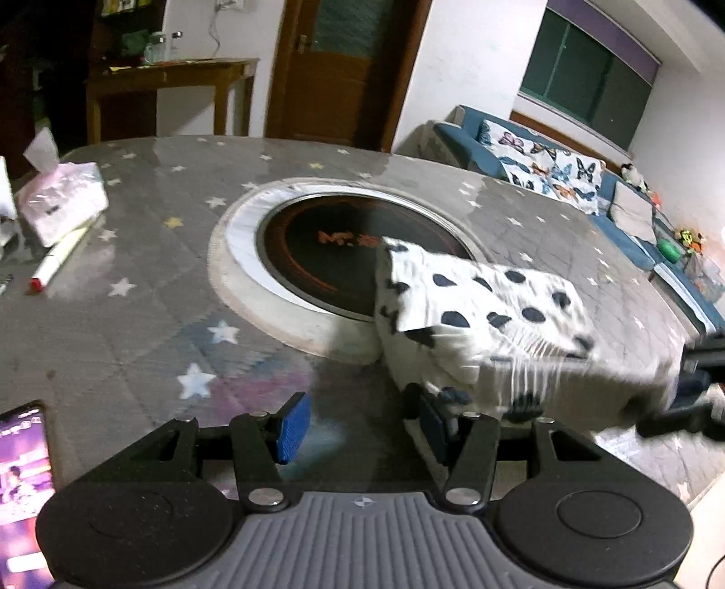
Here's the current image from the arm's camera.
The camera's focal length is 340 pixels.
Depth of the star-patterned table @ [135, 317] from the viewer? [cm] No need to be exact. 21 cm
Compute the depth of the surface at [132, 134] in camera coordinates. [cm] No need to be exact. 176 cm
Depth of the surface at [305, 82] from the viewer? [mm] 1903 mm
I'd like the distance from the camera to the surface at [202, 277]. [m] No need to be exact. 0.25 m
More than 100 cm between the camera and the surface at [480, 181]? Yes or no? No
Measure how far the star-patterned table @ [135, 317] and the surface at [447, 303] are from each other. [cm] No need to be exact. 22 cm
